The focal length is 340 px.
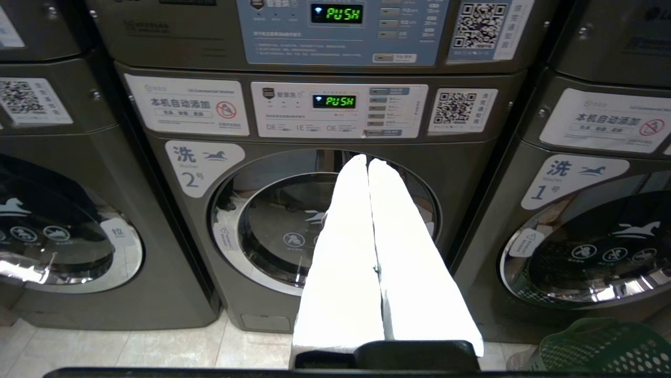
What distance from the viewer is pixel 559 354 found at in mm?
1022

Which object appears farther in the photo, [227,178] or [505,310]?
[505,310]

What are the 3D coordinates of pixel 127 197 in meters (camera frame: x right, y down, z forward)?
(-0.460, 0.009, 0.751)

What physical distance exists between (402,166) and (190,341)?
102.1 cm

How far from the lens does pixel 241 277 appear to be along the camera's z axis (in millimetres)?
958

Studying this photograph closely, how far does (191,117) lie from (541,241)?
0.795 metres

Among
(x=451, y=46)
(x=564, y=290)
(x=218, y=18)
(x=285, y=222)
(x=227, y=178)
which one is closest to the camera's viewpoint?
(x=218, y=18)

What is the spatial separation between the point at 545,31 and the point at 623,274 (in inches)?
28.86

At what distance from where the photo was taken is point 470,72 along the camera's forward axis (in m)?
0.536

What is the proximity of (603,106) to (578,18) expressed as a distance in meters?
0.149

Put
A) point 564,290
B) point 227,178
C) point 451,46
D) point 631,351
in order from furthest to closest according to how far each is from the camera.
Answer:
point 631,351, point 564,290, point 227,178, point 451,46

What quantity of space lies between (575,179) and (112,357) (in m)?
1.460

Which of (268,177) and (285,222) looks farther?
(285,222)

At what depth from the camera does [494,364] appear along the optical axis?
1178mm

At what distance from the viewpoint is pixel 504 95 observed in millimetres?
574

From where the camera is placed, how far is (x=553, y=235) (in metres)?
0.788

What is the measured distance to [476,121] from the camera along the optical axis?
1.986ft

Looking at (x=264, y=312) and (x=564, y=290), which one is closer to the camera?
(x=564, y=290)

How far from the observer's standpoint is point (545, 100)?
0.580 m

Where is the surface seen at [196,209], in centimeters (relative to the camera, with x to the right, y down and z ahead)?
(-31.2, 3.6, 76.2)

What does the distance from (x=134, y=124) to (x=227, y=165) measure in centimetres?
21.0

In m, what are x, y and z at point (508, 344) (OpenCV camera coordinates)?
(0.606, 0.536, 1.214)

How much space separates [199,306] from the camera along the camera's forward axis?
1.139 m
